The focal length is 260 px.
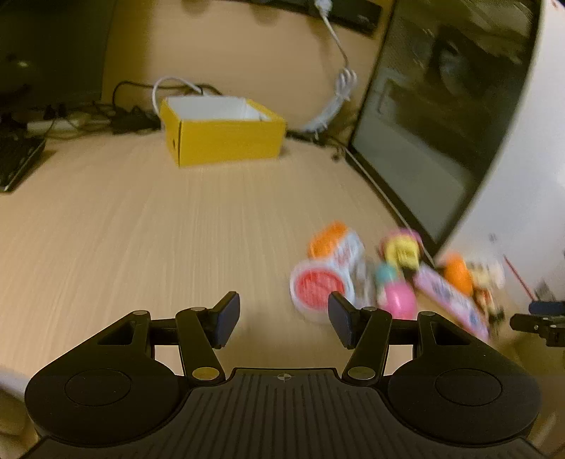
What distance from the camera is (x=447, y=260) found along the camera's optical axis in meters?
0.288

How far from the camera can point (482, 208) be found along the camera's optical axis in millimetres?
236

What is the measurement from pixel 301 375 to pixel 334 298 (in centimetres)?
6.5

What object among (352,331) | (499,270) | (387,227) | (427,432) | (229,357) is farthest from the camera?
(387,227)

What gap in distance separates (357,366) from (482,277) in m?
0.316

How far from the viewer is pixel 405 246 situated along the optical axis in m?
0.258

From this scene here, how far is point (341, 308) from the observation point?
0.111 m

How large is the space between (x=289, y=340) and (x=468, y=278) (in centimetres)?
23.6

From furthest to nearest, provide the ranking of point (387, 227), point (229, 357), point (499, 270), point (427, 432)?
1. point (387, 227)
2. point (499, 270)
3. point (229, 357)
4. point (427, 432)

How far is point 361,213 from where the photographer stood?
37.0cm

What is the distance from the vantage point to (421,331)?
0.076 meters

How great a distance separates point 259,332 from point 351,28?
62.3cm

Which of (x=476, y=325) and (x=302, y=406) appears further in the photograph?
(x=476, y=325)

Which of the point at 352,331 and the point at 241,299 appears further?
the point at 241,299

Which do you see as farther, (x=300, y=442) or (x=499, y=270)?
(x=499, y=270)

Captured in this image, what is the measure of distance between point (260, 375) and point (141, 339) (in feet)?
0.136

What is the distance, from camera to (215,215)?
282 mm

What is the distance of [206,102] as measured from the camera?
484mm

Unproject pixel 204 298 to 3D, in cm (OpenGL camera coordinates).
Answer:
(-6.4, -5.0, -20.0)

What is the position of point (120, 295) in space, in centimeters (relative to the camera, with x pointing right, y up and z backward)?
(-12.9, -4.6, -17.4)

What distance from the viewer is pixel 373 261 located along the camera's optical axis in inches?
11.43

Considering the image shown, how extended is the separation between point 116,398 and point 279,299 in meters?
0.182

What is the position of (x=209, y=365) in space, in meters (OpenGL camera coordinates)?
(-0.021, -0.036, -0.065)
